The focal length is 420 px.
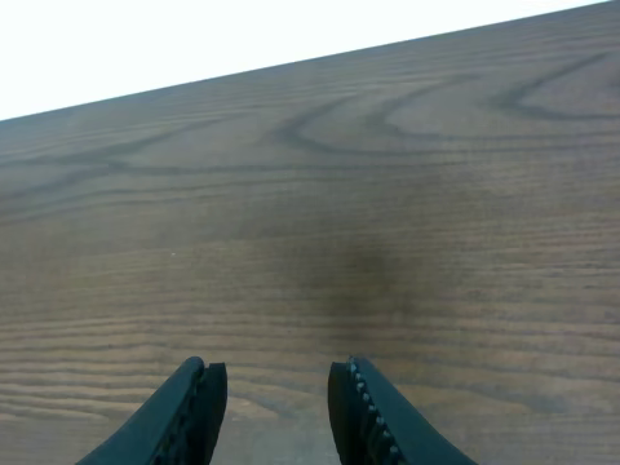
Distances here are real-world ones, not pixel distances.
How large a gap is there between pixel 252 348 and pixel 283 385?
37 millimetres

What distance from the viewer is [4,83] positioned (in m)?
0.45

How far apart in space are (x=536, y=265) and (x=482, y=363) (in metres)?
0.08

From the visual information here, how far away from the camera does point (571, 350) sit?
0.920 ft

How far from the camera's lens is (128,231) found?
38.5 cm

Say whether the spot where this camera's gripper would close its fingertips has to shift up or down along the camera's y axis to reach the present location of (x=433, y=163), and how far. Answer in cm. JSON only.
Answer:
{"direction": "up", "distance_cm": 9.2}

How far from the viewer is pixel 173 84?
1.546ft

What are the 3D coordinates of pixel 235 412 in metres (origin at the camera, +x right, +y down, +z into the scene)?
(-0.053, 0.128, 0.295)

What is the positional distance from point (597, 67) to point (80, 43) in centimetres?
49.0

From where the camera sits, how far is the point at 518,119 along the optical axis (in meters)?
0.37

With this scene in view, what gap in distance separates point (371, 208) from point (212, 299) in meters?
0.15

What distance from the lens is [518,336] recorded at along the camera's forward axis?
11.39 inches

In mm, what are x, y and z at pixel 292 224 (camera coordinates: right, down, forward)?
(-16, -7, 359)

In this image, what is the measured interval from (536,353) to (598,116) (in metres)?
0.20

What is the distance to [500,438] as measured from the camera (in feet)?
0.87

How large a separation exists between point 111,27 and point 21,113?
7.76 inches

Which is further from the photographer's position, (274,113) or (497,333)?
(274,113)

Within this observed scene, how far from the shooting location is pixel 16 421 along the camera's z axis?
0.32 meters

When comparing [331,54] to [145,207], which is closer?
[145,207]

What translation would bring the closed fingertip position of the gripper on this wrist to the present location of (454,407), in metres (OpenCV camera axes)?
(0.100, 0.079, 0.181)

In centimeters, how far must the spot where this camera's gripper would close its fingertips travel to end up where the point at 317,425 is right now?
21.2

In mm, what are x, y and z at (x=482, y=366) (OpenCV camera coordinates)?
(113, 88, 284)

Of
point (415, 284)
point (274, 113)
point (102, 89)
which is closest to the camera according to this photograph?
point (415, 284)

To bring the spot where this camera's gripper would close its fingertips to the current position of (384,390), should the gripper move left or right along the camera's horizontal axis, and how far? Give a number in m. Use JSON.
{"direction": "right", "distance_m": 0.022}

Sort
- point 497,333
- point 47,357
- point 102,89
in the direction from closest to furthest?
point 497,333, point 47,357, point 102,89

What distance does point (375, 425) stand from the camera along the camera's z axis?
0.07 meters

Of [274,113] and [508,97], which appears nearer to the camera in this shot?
[508,97]
